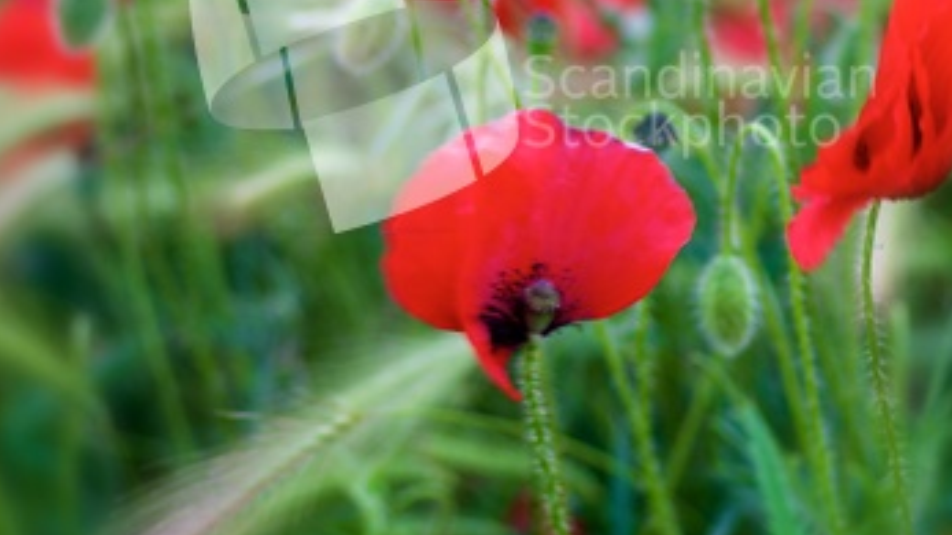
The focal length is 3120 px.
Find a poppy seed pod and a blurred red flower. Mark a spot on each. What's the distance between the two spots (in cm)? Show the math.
Poppy seed pod: at (728, 305), depth ≈ 69.0 cm
Blurred red flower: at (530, 231), depth ≈ 64.2 cm
Difference across the image ≈ 4.8 cm
Depth difference = 69.0 - 64.2 = 4.8 cm
Total distance = √(difference across the image² + depth difference²) = √(4.8² + 4.8²) = 6.8 cm
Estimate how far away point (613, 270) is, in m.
0.64
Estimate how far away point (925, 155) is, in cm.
63.2
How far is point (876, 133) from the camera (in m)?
0.63
